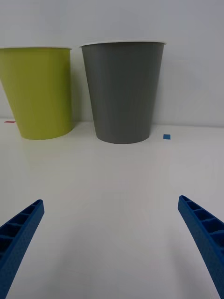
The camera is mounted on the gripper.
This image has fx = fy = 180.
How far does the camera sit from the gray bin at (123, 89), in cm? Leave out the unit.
40.0
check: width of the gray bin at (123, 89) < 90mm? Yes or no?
No.
